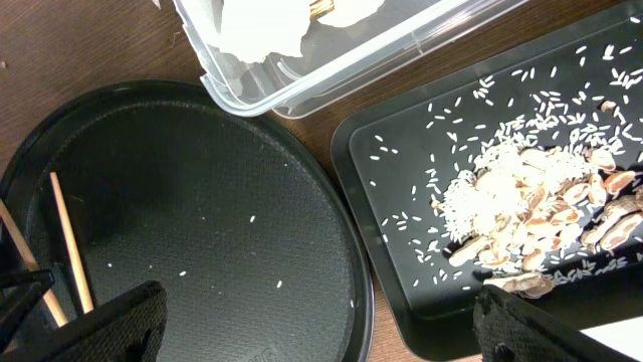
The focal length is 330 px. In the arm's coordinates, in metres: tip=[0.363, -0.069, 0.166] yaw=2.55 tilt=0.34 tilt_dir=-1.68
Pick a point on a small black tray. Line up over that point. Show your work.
Small black tray: pixel (597, 301)
Spot straight below the gripper: (353, 197)
Gap right in the image ≈ 0.176 m
Gap up in the image ≈ -0.068 m
Image right, in the arm's axes = (cos(yaw), sin(yaw)) = (cos(2.55), sin(2.55)) = (-0.830, 0.558)
Image up, in the arm's axes = (-sin(yaw), cos(yaw)) = (-0.558, -0.830)
Move = gap right × image right + gap up × image up = 0.176 × (-0.830, 0.558) + (-0.068) × (-0.558, -0.830) = (-0.108, 0.155) m
New position = tip + move = (0.363, -0.069) + (-0.108, 0.155) = (0.255, 0.086) m
Distance to move = √((-0.108)² + 0.155²) = 0.189 m
Lined up before the move (within 0.02 m)? 0.189 ≥ 0.02, so no
